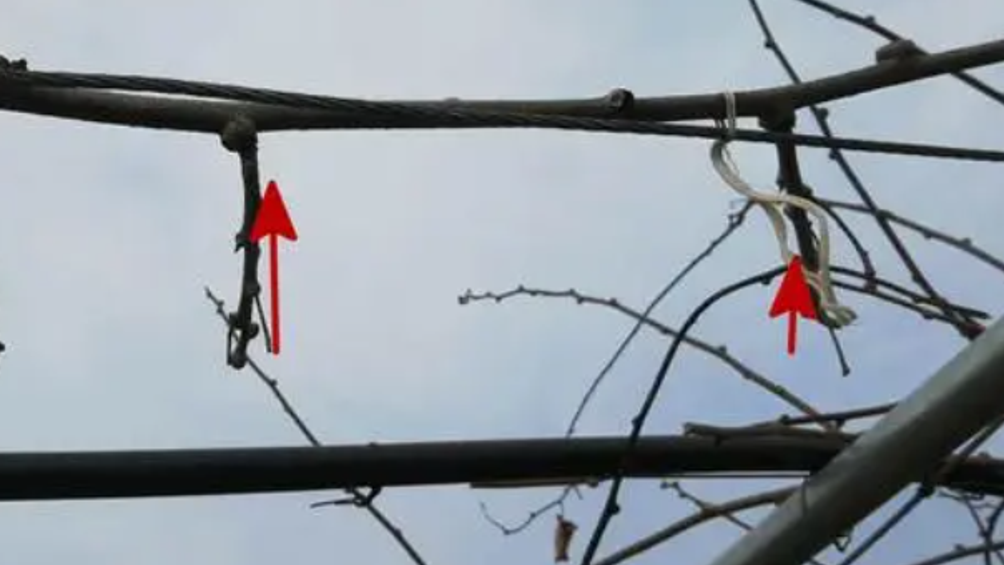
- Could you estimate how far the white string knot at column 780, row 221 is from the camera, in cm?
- about 148.6 centimetres
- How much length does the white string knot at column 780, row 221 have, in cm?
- about 16.0 centimetres
